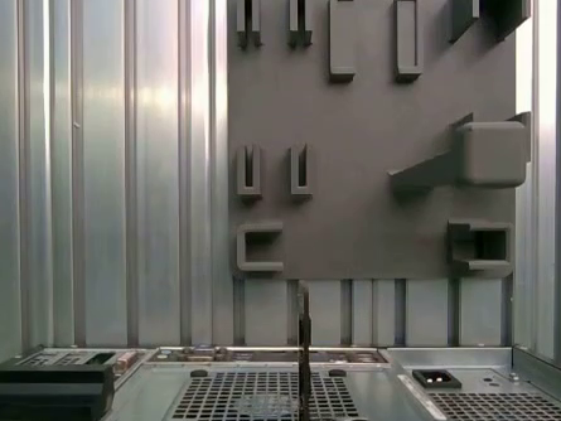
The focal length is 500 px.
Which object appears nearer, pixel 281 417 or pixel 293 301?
pixel 281 417

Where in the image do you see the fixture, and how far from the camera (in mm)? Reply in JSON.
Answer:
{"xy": [373, 127], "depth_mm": 363}

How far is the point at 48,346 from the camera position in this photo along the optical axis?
35.5 centimetres

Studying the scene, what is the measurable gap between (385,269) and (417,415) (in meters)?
0.148

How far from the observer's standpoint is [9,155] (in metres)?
0.363

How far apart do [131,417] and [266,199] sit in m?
0.182

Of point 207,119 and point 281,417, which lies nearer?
point 281,417

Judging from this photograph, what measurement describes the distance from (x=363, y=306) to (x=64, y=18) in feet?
0.994

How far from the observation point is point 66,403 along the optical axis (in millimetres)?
212

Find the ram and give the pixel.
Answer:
(305,353)

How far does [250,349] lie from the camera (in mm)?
348

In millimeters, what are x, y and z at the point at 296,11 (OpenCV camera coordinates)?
(11, -134, 347)

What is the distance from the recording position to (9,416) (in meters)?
0.210

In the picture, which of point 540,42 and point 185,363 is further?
point 540,42

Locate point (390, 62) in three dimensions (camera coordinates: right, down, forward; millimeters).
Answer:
(78, -105, 364)

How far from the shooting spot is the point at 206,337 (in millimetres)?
360

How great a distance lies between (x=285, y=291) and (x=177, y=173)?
0.117 meters

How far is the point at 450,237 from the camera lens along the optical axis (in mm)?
356

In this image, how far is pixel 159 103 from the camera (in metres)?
0.367
